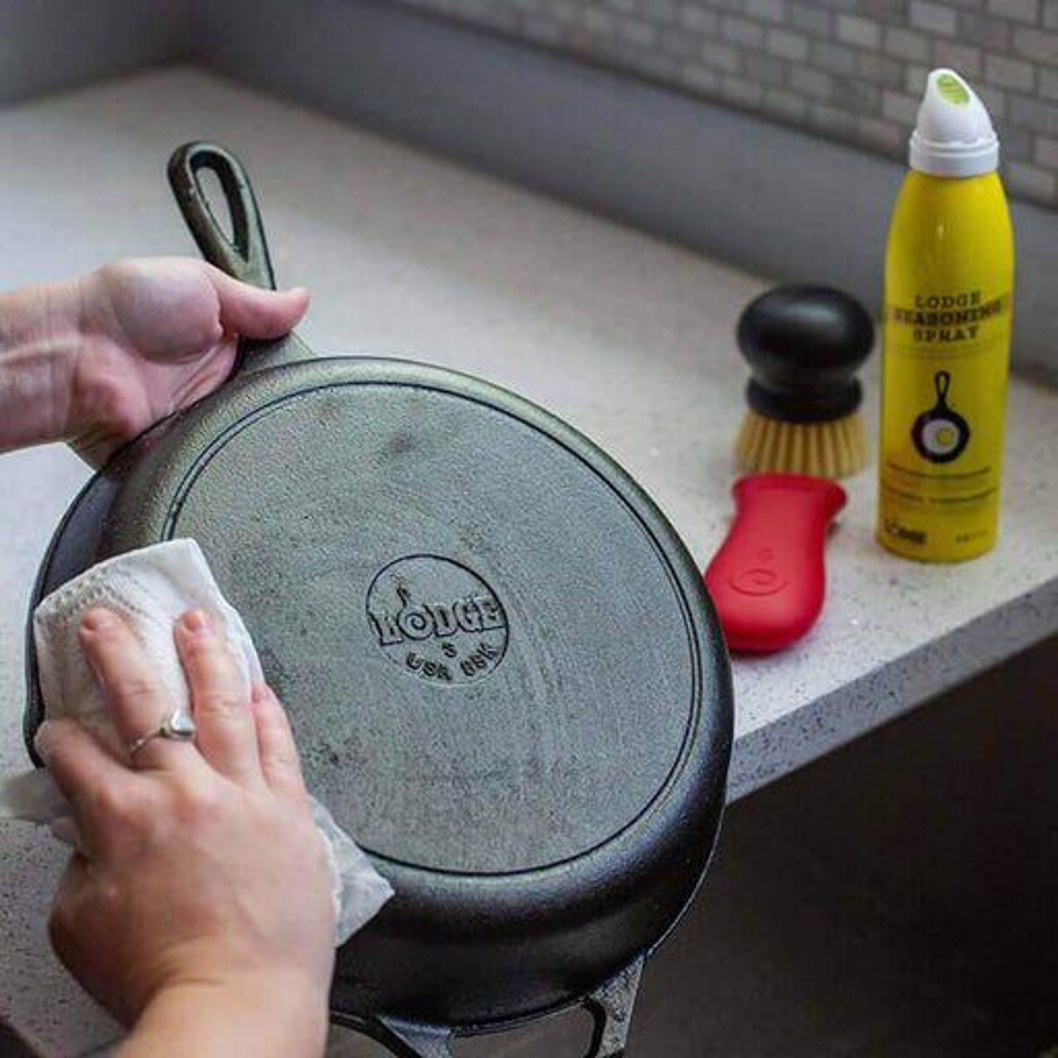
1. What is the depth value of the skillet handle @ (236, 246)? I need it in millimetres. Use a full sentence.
The range from the camera to the skillet handle @ (236, 246) is 1298 mm.
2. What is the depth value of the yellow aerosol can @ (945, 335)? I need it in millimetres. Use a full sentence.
The range from the camera to the yellow aerosol can @ (945, 335) is 1306 mm.
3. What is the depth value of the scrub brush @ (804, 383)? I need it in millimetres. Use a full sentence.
The range from the camera to the scrub brush @ (804, 383) is 1400 mm.
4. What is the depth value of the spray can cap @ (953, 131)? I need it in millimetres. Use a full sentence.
The range from the camera to the spray can cap @ (953, 131) is 1266 mm.
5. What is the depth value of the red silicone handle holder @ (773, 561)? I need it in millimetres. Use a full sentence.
The range from the camera to the red silicone handle holder @ (773, 561) is 1331 mm.
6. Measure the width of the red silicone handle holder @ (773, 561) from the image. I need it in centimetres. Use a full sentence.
The width of the red silicone handle holder @ (773, 561) is 4.7 cm.
